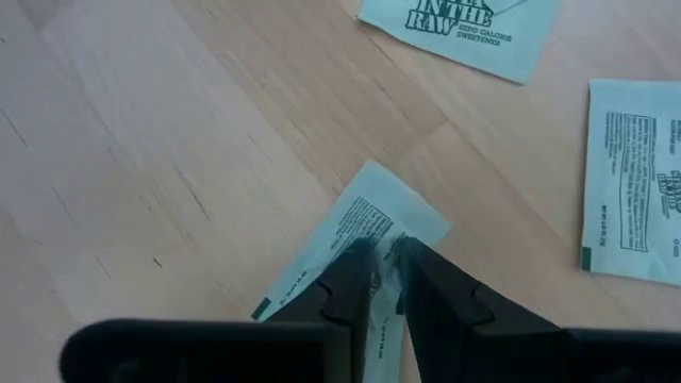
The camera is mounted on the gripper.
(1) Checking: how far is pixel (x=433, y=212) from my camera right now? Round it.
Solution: It's about 4 inches away.
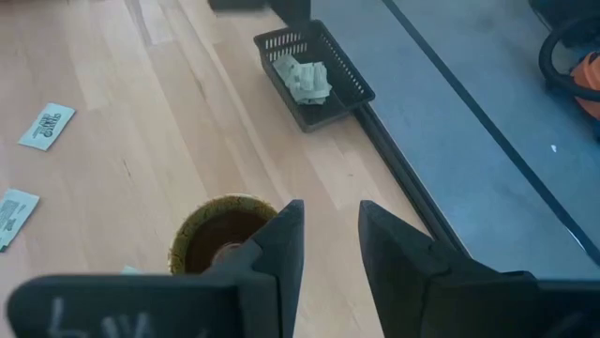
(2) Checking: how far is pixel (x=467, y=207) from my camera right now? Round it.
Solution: It's about 56 inches away.
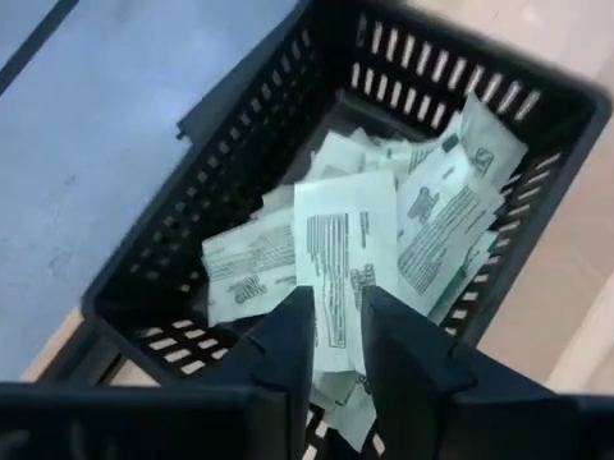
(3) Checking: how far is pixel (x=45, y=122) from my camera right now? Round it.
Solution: It's about 49 inches away.
